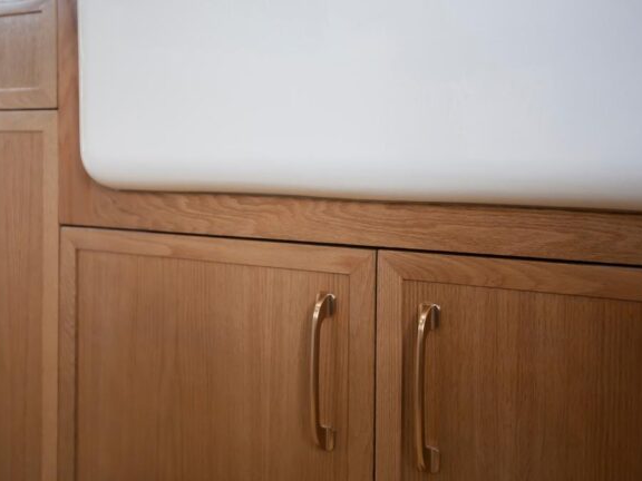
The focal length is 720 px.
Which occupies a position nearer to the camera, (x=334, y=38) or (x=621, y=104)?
(x=621, y=104)

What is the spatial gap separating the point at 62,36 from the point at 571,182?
26.4 inches

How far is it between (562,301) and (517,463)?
167mm

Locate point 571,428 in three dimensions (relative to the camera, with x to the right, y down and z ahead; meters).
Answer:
(0.24, 0.18, 0.69)

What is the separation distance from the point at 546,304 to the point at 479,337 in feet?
0.24

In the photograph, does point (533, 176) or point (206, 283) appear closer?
point (533, 176)

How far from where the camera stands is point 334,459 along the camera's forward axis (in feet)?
2.63

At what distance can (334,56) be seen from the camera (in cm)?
74

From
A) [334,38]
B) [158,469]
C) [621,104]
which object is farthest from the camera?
[158,469]

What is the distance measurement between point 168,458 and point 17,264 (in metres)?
0.35

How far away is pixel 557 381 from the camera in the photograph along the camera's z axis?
0.69 meters

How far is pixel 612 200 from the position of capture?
654 millimetres

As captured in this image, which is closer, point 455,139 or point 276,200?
point 455,139

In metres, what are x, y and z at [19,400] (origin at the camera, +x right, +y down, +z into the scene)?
(-0.43, 0.23, 0.99)

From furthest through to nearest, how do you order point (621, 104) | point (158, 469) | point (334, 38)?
point (158, 469)
point (334, 38)
point (621, 104)

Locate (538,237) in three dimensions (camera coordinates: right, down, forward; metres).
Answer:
(0.21, 0.00, 0.70)

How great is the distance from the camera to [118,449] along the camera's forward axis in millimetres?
925

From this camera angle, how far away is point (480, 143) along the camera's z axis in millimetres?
687

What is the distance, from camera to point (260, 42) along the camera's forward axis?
2.55 feet

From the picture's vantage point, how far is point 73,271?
944mm

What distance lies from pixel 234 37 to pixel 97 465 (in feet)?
1.92

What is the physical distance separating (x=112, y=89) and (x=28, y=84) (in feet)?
0.57

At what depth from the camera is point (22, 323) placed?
988 mm
